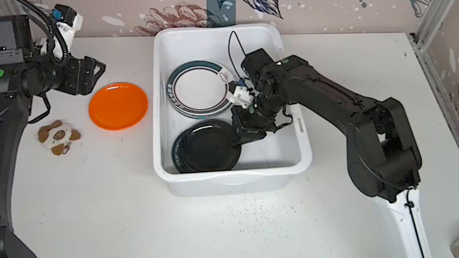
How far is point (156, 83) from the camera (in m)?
0.95
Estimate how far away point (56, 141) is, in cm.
98.3
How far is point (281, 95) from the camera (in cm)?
77.1
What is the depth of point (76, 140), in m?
1.01
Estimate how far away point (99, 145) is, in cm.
101.2
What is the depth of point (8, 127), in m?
0.51
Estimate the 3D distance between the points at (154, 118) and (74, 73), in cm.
23.3
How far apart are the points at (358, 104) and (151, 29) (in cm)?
75.8
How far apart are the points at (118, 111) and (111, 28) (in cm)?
31.3
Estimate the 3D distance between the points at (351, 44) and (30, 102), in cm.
96.9
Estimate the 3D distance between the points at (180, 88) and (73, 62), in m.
0.42
